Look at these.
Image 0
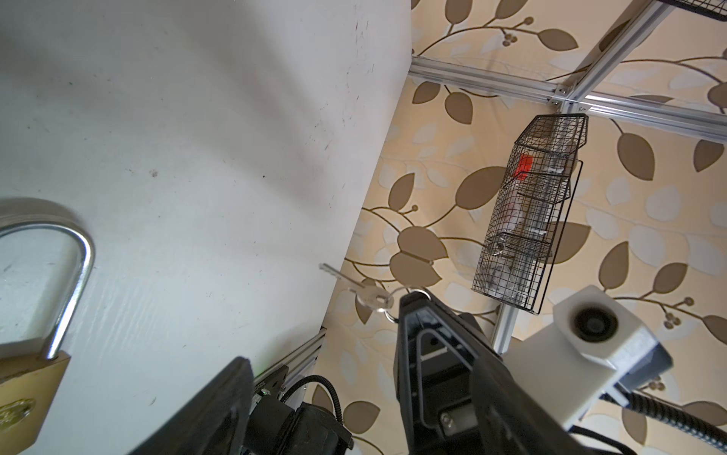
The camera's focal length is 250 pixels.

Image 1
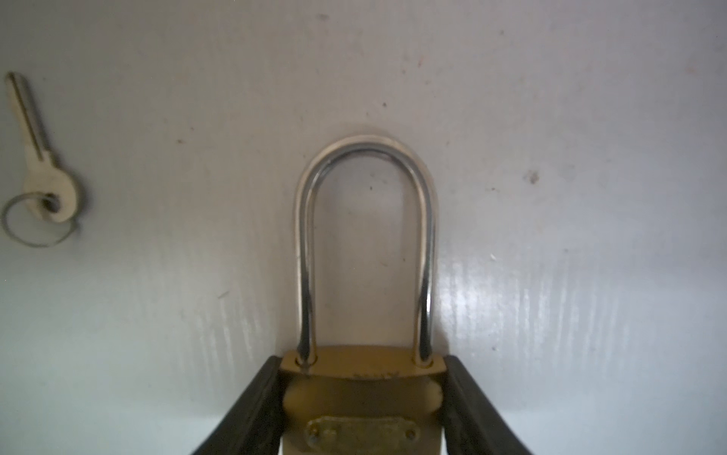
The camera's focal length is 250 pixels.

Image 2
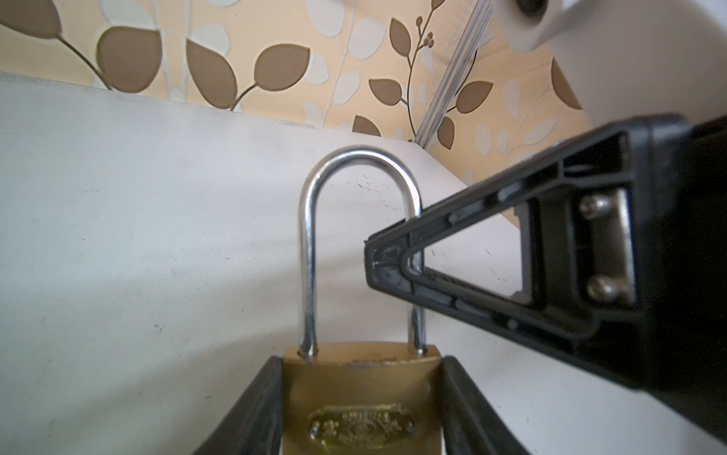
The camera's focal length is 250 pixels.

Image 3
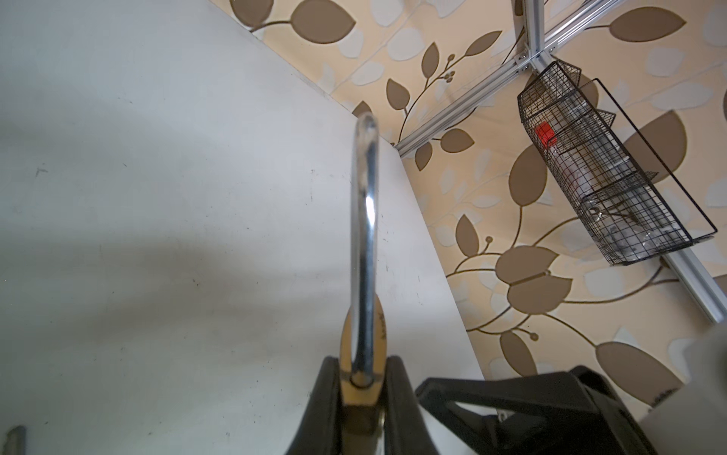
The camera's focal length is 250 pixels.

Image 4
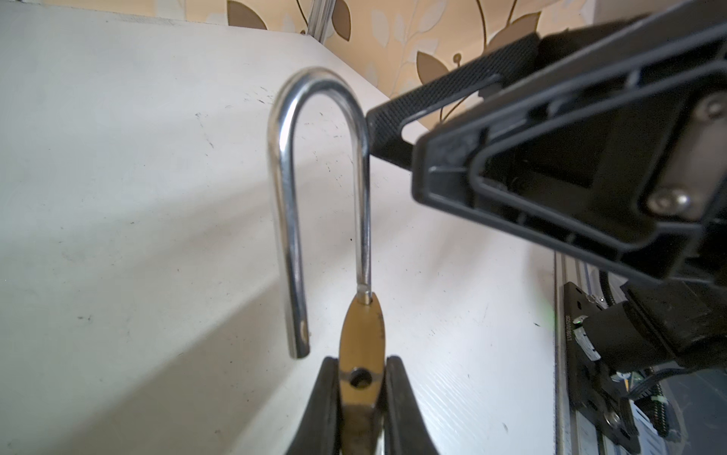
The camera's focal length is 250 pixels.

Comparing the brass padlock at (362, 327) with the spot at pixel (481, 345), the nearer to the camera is the brass padlock at (362, 327).
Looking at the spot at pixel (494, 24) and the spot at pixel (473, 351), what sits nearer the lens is the spot at pixel (473, 351).
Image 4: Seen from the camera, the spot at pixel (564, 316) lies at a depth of 0.34 metres.
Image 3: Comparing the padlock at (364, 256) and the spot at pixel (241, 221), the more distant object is the spot at pixel (241, 221).
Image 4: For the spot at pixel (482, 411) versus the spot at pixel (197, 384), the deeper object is the spot at pixel (482, 411).
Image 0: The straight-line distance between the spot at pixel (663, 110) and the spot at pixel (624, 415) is 0.63 metres.
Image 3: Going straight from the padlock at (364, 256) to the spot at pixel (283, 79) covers 0.45 metres.
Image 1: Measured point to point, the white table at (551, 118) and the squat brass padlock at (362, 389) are 0.10 metres apart.
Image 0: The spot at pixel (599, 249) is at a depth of 0.58 metres.
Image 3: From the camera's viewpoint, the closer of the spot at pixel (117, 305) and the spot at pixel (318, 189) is the spot at pixel (117, 305).
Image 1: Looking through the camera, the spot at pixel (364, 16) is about 0.07 metres away.
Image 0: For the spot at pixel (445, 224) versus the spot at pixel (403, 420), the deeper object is the spot at pixel (445, 224).
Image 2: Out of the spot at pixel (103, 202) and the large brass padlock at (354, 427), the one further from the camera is the spot at pixel (103, 202).
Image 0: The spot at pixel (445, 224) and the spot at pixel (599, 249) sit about 0.34 metres from each other.
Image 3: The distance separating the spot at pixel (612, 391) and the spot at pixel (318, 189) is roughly 0.33 metres.
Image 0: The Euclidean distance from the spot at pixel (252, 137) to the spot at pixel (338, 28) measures 0.18 metres.
